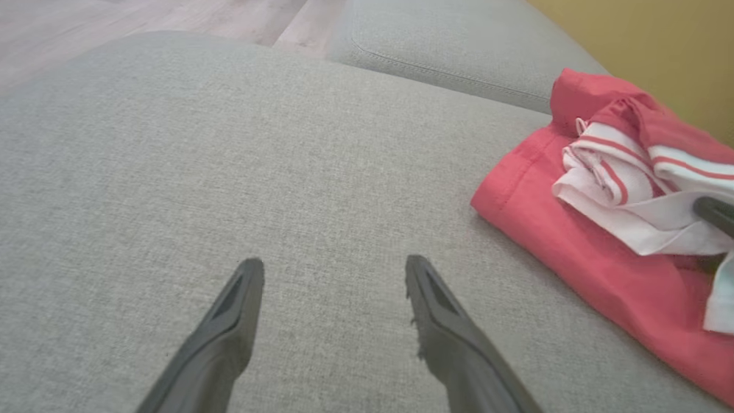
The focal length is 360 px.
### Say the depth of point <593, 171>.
0.22 m

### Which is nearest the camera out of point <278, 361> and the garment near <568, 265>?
Point <278, 361>

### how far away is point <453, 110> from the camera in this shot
0.35 m

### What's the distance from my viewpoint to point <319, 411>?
0.13 m

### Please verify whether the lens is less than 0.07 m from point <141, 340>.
No

